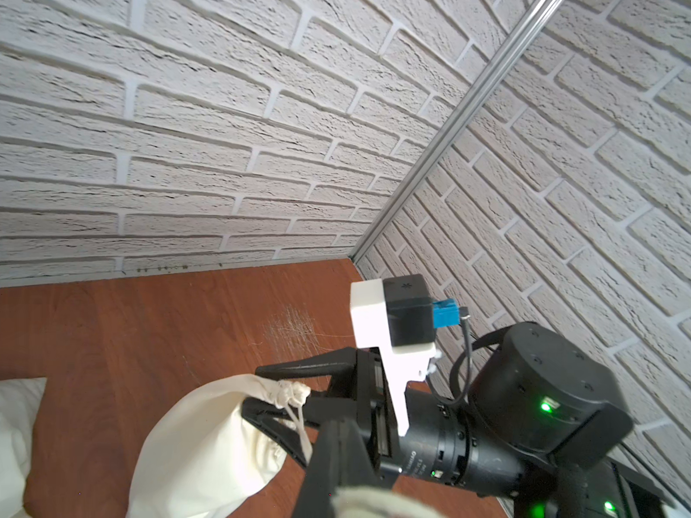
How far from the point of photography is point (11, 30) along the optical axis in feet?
0.853

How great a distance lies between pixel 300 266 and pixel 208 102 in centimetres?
41.1

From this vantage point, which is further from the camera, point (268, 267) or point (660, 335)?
point (268, 267)

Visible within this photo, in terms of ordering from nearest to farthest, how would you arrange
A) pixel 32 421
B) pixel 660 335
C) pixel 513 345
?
1. pixel 513 345
2. pixel 32 421
3. pixel 660 335

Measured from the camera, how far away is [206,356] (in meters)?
0.476

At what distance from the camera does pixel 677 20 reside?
0.445m

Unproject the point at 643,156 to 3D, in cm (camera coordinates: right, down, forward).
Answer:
(47.0, -15.2, 47.2)

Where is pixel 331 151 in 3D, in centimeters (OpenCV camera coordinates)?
(-2.9, -19.3, 56.5)

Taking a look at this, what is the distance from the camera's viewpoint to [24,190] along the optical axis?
0.349m

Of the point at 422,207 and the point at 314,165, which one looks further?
the point at 422,207

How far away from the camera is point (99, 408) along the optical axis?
0.366 m

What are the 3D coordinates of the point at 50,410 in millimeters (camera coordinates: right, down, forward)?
(-360, 173, 340)

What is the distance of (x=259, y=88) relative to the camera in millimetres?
411

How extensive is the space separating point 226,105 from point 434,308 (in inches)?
15.57

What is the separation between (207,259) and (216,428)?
45.5 cm

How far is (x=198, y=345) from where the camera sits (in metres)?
0.480

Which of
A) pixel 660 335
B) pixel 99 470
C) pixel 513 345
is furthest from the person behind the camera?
pixel 660 335

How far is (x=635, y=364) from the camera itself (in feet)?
1.579

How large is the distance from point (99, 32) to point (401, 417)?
429 mm

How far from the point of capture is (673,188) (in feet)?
1.478

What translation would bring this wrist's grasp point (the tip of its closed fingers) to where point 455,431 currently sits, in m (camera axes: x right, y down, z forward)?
(0.078, 0.059, 0.106)

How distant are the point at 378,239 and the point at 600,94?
52.7 centimetres

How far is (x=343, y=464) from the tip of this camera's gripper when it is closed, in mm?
23

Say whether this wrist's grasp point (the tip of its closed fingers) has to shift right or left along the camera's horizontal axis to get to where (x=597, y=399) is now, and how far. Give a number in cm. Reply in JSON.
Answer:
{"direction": "right", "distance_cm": 13.9}

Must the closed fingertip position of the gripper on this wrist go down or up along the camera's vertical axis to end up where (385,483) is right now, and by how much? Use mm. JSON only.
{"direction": "down", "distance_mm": 70}

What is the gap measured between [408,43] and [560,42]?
30.0 centimetres

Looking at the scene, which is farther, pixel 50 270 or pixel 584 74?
pixel 584 74
